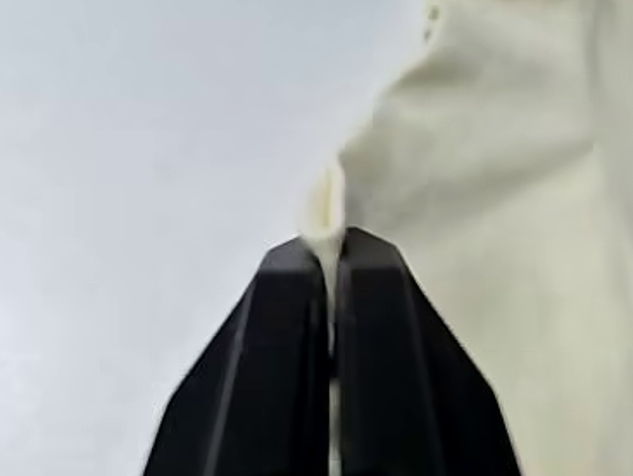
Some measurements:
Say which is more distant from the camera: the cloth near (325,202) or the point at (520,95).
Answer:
the point at (520,95)
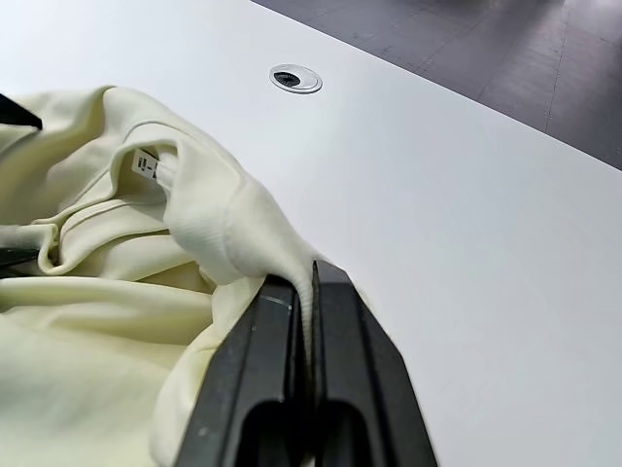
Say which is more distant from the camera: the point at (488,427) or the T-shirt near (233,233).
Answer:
the point at (488,427)
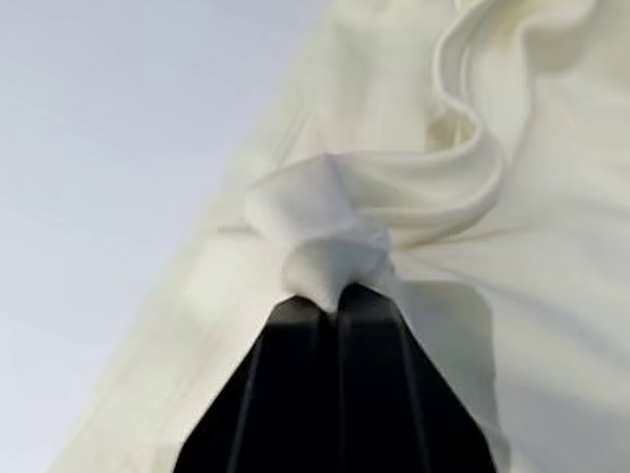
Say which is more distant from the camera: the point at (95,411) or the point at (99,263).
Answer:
the point at (99,263)
